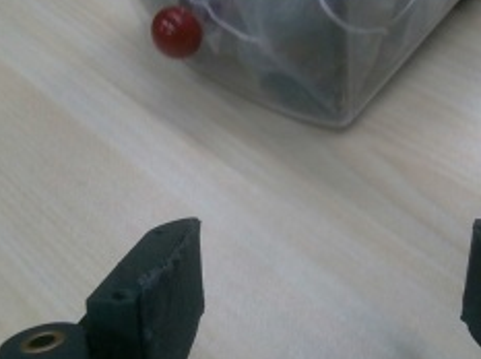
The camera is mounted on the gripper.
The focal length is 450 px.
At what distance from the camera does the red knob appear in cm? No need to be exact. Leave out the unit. 15
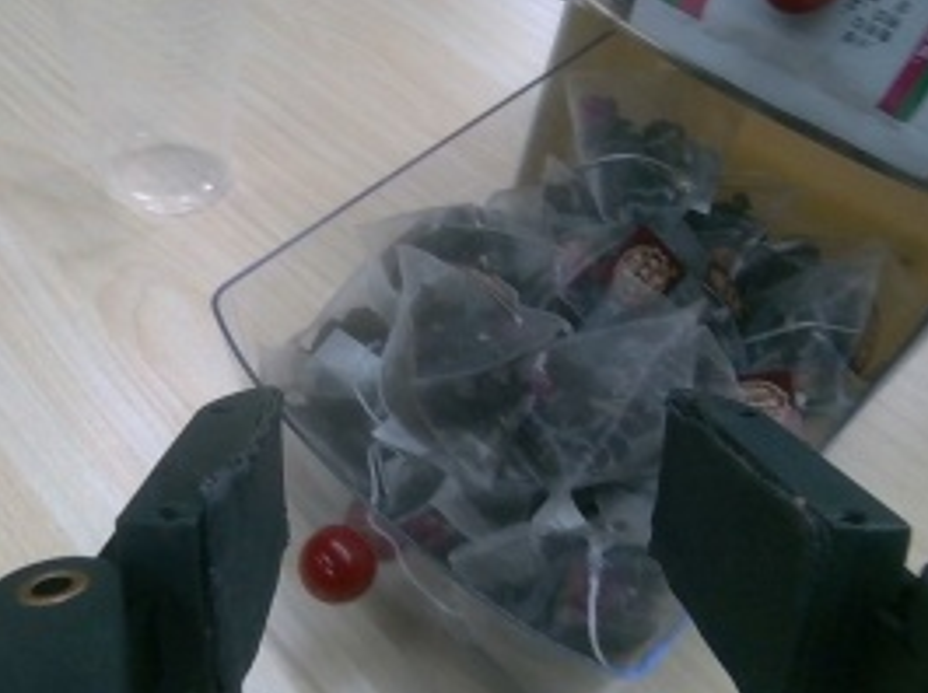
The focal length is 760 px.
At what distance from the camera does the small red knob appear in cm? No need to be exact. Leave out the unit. 16
